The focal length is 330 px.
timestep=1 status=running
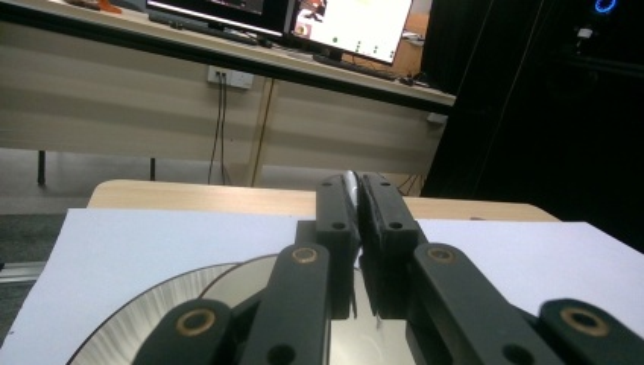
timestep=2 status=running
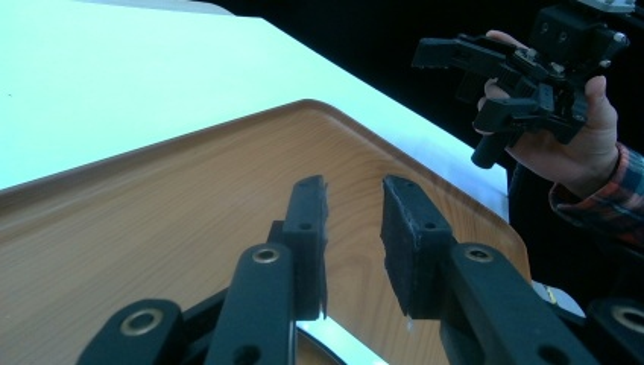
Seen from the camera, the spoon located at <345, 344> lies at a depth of 16.1 cm.
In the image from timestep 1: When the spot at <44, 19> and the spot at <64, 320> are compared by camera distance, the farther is the spot at <44, 19>.
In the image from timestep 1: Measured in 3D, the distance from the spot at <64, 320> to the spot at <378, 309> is 20.5 cm.
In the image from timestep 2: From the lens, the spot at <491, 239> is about 31.5 cm away.
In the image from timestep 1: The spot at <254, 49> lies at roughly 110.5 cm from the camera.
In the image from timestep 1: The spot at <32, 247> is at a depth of 105.0 cm.
